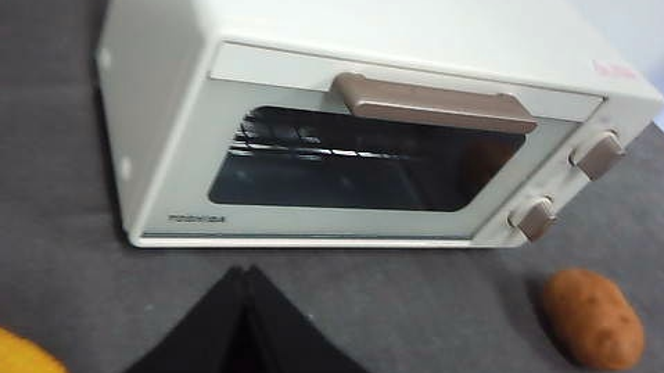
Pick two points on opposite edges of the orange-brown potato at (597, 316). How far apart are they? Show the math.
Actual size: about 6.2 cm
Endpoints: (562, 340), (626, 298)
Apparent size = sqrt((626 - 562)^2 + (340 - 298)^2) = 77 px
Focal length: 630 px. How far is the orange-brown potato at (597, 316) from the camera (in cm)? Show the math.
Distance = focal length * actual size / apparent size = 630 * 6.2 / 77 = 50.7 cm
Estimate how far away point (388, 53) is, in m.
0.354
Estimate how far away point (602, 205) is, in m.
0.735
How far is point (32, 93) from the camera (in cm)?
54.0
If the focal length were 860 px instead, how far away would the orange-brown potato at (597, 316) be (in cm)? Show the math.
Distance = focal length * actual size / apparent size = 860 * 6.2 / 77 = 69.2 cm
